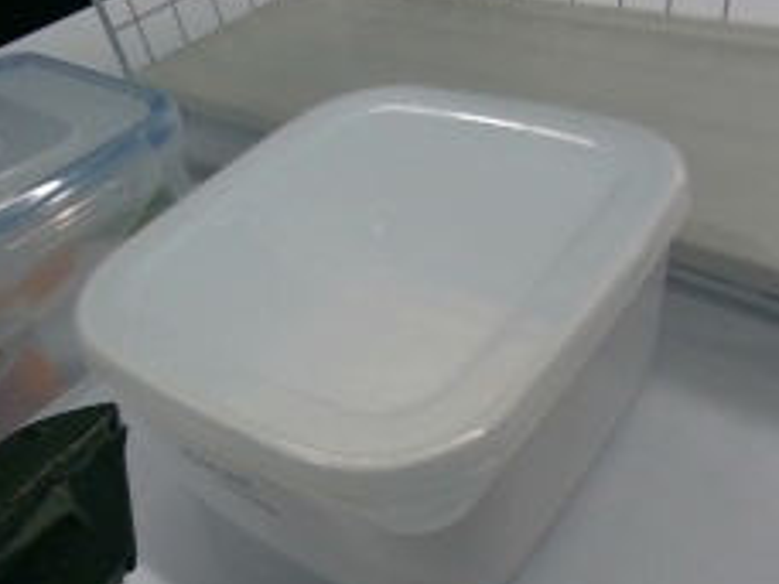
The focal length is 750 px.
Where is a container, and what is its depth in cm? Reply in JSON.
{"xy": [411, 397], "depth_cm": 13.4}
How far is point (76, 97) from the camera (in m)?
0.24
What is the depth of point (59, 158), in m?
0.21
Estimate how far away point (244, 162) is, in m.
0.20
